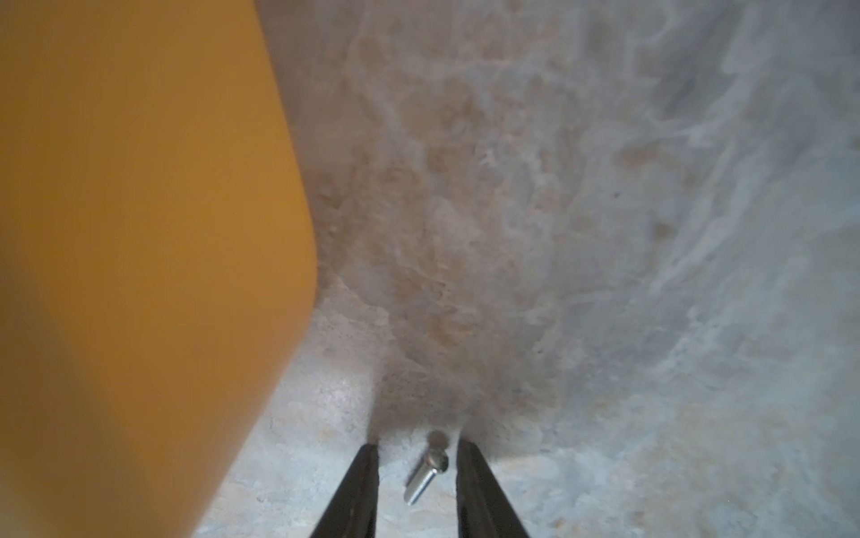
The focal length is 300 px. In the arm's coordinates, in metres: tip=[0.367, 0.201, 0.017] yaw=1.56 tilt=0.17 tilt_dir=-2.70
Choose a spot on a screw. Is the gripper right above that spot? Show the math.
Screw: pixel (434, 464)
Going straight down, the gripper lands at: (419, 453)
Error right in the picture ≈ 0.005 m
Error up in the picture ≈ -0.004 m
Picture right, in the arm's axes = (cos(yaw), sin(yaw)) = (cos(1.56), sin(1.56)) = (0.011, 1.000)
Picture up, in the arm's axes = (-sin(yaw), cos(yaw)) = (-1.000, 0.011)
Move = error right * picture right + error up * picture up = 0.005 * (0.011, 1.000) + (-0.004) * (-1.000, 0.011) = (0.004, 0.005) m
Goal = tip + move = (0.367, 0.201) + (0.004, 0.005) = (0.371, 0.206) m
Distance to move = sqrt(0.004^2 + 0.005^2) = 0.006 m
Lined up (within 0.02 m)? 0.006 < 0.02, so yes
